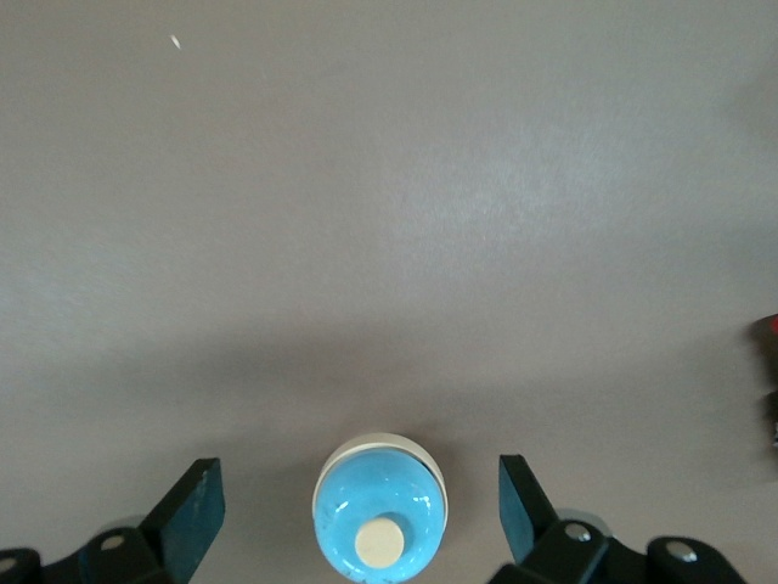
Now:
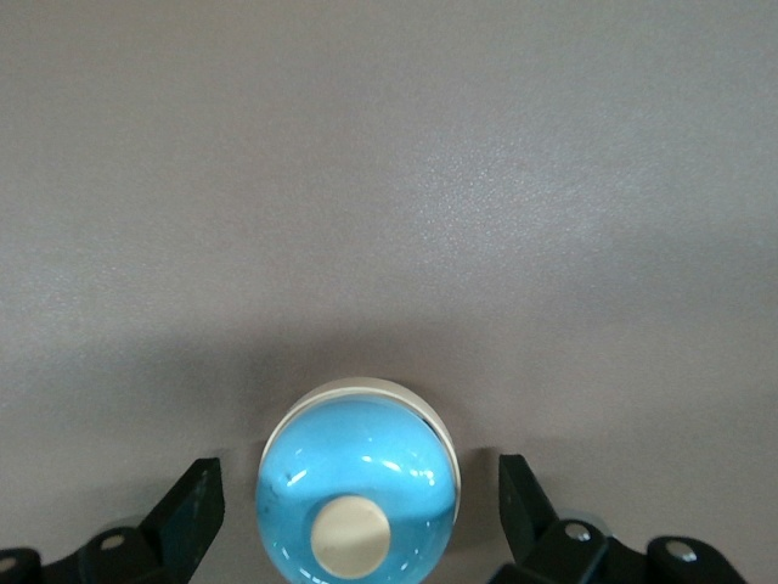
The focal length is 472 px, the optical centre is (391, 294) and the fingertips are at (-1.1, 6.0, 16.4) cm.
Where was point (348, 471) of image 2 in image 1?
[375, 502]
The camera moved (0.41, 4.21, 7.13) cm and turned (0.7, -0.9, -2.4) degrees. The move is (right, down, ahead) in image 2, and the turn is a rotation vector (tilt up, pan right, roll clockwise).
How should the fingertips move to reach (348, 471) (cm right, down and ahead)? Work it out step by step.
Match in image 1: (375, 502)
Lens distortion: small, but the shift is too small to rely on once the turn is undone
Depth ≈ 12.1 cm
Right of the camera = (x − centre x) × depth / focal length = (348 − 391) × 12.1 / 472 = -1.1 cm
Down from the camera = (y − centre y) × depth / focal length = (471 − 294) × 12.1 / 472 = 4.5 cm
From the fingertips = (right, down, depth) − fingertips = (-1.1, 4.5, 12.1) − (-1.1, 6.0, 16.4) = (0.0, -1.5, -4.3) cm
Between the fingers? no
